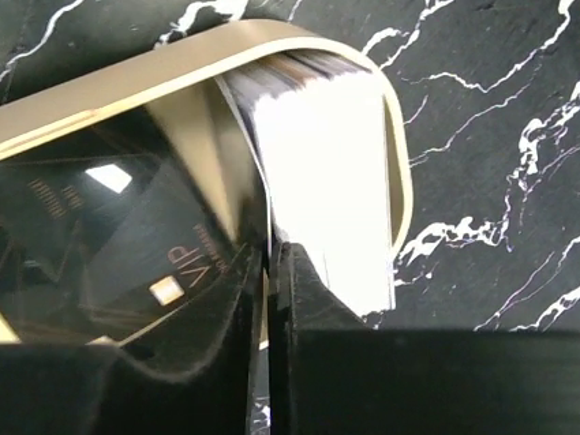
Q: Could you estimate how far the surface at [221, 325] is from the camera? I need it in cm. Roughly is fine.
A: 9
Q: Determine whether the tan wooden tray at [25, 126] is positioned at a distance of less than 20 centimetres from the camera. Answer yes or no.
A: yes
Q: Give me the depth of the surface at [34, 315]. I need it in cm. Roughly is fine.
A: 20
